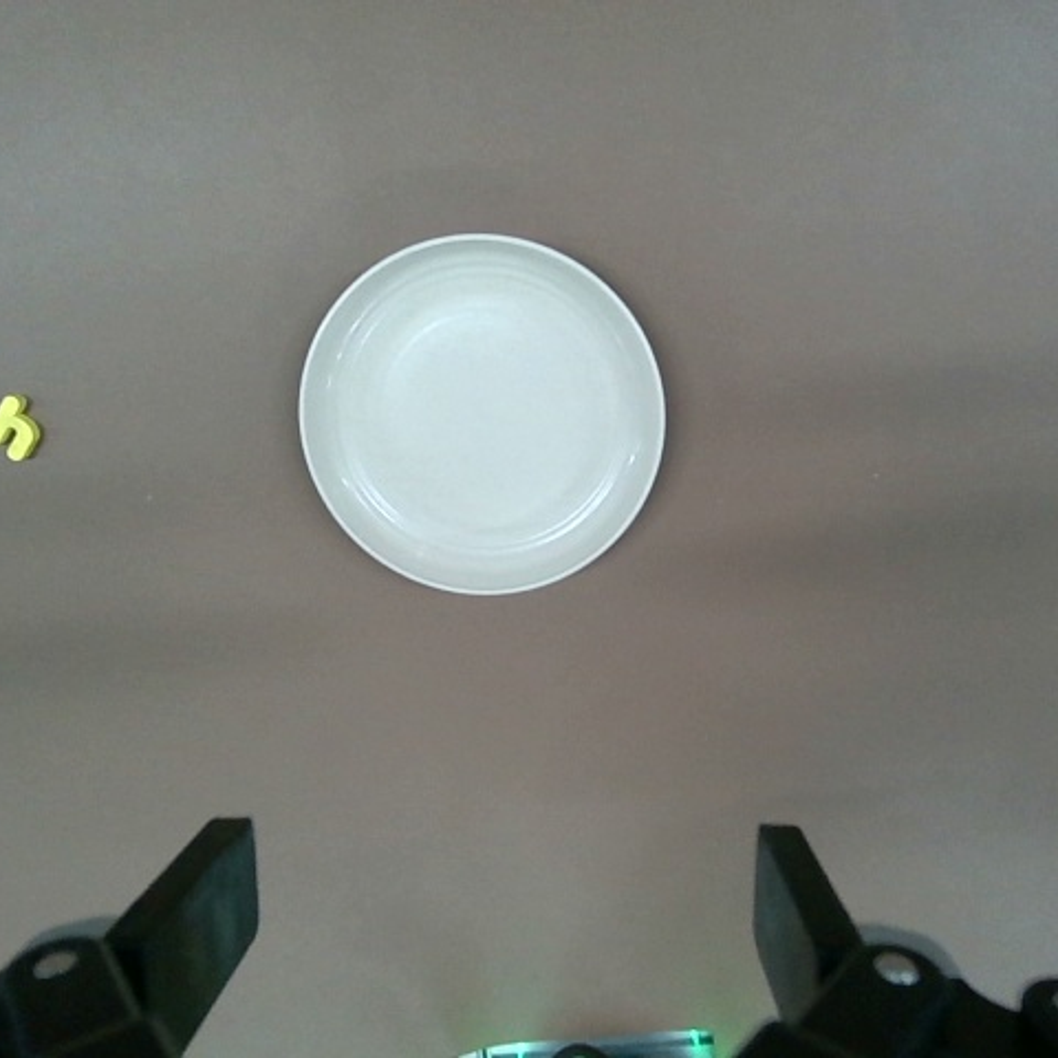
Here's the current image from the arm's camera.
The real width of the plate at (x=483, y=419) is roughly 7.8 inches.
